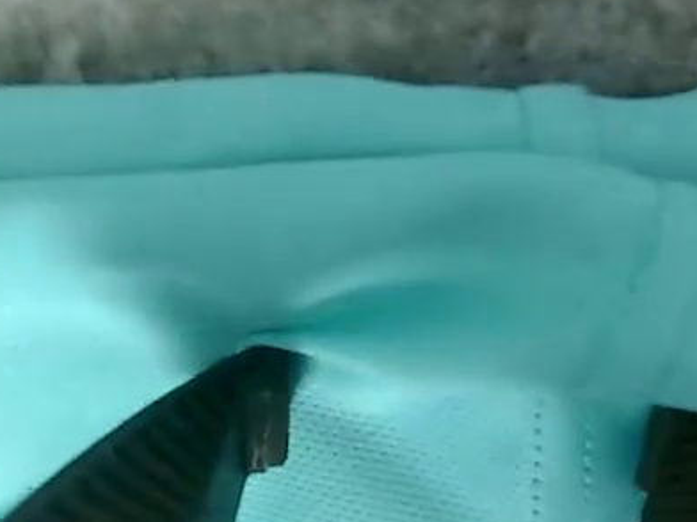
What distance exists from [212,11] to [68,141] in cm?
2.3

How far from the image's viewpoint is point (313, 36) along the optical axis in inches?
3.71

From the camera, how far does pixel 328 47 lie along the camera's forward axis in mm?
95

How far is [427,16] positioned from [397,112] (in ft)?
0.04

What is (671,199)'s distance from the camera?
0.316 ft

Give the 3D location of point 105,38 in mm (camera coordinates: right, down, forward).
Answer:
(-29, -26, 94)

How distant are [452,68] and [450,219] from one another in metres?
0.02

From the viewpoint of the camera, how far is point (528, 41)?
0.313 feet

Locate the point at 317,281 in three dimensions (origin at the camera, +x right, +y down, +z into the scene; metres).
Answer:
(-0.004, 0.003, 0.103)

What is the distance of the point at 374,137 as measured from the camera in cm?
9.5

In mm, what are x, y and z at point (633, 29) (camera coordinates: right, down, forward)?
(34, -27, 95)

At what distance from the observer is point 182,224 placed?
0.322 ft

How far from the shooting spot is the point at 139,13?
0.09 meters

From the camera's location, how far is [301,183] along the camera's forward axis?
0.10 meters

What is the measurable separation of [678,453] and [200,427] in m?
0.06

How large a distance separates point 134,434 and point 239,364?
0.057 feet

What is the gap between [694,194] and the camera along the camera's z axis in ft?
0.32

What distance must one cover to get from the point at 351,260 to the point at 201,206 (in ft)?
0.07
